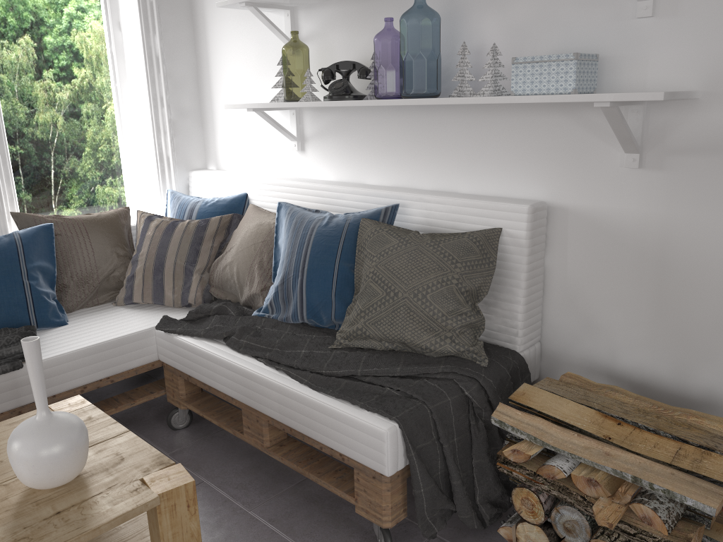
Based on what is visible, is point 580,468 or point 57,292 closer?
point 580,468

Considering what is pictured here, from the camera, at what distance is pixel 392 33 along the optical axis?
1041cm

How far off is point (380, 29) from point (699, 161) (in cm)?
125

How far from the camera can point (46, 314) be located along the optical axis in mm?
2420

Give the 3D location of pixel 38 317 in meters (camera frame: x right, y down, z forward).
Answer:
(-1.24, 0.18, 2.40)

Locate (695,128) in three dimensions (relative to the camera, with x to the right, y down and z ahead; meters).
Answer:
(0.91, -0.39, 1.70)

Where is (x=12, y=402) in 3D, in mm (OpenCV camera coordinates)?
(-1158, 437, 2077)

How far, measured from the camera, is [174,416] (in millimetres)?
2482

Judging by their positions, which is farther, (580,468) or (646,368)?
(646,368)

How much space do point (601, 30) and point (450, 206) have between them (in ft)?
2.33

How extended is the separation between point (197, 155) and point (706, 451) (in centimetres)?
272

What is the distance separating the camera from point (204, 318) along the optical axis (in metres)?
2.40

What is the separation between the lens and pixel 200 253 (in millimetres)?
2655

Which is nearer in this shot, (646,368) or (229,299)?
(646,368)

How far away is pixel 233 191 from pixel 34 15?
1.21m

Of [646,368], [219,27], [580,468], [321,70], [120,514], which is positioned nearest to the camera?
[120,514]

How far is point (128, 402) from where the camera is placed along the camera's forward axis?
7.88 feet

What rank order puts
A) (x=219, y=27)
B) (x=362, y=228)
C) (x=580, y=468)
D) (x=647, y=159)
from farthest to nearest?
(x=219, y=27) → (x=362, y=228) → (x=647, y=159) → (x=580, y=468)

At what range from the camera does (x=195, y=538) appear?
1359 millimetres

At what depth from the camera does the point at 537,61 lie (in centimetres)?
177

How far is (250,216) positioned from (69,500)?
1570mm

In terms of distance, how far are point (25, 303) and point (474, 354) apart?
1704 millimetres

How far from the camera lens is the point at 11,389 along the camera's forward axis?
207 centimetres
